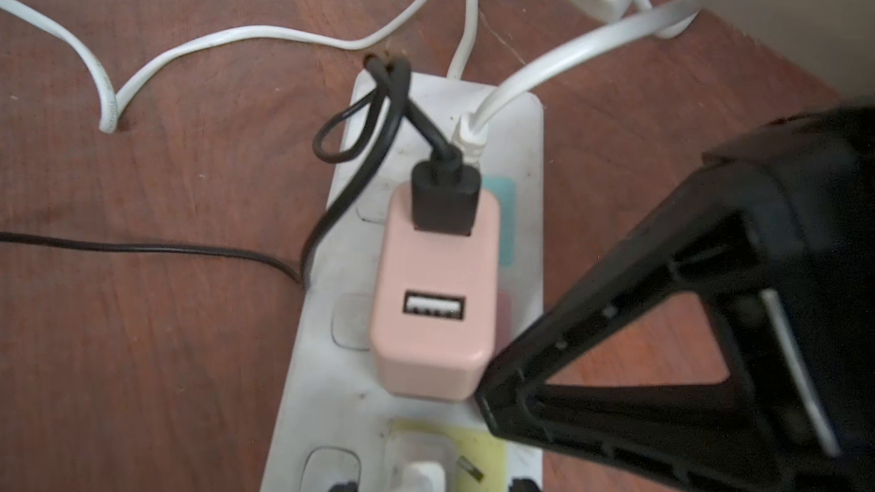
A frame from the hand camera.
Direction to move the gripper sideways, toward the power strip: left.
In the camera's frame, moving the satin pink plastic adapter seen at (x=439, y=272) to where the power strip seen at (x=341, y=416) is takes 3.4 cm to the left, 4.8 cm down and 3.4 cm forward.
